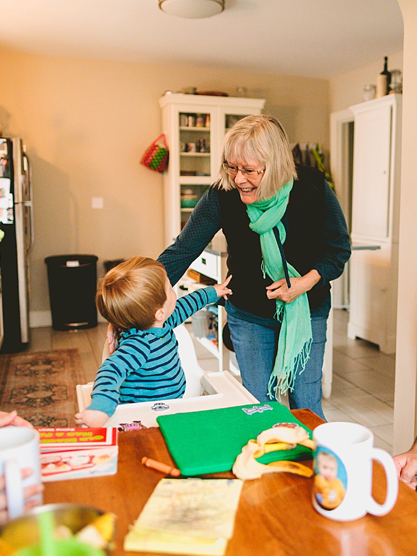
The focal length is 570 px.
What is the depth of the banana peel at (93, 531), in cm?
60.0
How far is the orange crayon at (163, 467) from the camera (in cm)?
91.7
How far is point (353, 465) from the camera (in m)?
0.772
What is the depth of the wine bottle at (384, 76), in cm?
460.2
